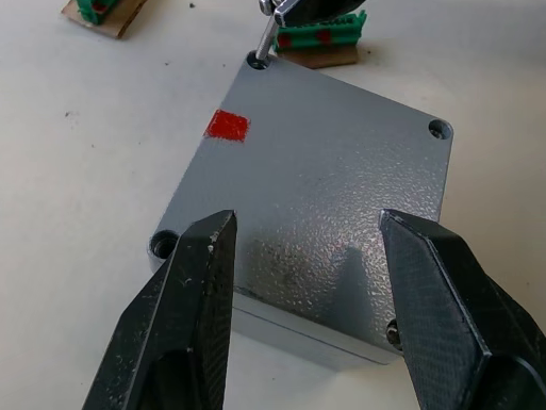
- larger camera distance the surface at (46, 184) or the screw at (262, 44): surface at (46, 184)
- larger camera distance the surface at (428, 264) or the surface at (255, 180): surface at (255, 180)
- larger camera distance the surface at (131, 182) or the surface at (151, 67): surface at (151, 67)
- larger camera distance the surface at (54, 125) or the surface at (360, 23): surface at (360, 23)
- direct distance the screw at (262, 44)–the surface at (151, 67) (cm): 8.5
